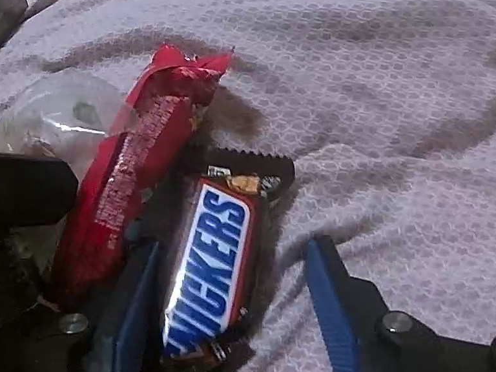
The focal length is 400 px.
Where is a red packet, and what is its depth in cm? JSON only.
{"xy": [171, 96], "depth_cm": 12.4}
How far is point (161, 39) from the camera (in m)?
0.168
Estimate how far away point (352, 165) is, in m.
0.133
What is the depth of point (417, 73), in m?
0.145
